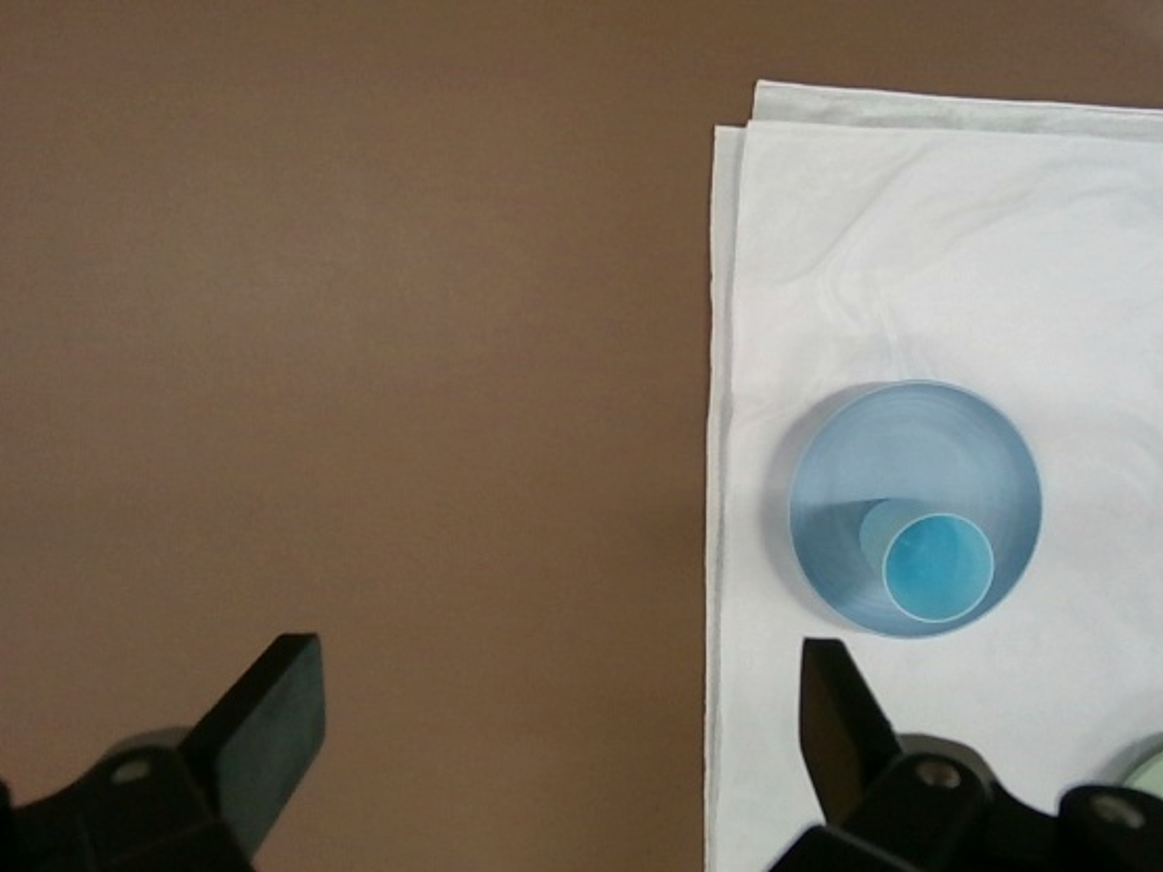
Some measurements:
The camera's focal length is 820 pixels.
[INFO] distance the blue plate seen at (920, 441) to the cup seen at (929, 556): 8.9 cm
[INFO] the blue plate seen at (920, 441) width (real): 19.5 cm
